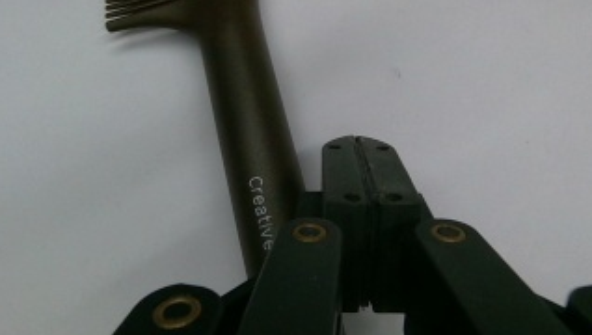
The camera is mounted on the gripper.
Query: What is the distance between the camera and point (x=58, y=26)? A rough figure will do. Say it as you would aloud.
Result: five inches
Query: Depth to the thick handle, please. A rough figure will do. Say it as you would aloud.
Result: four inches
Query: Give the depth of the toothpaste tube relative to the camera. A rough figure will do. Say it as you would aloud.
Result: no toothpaste tube in view
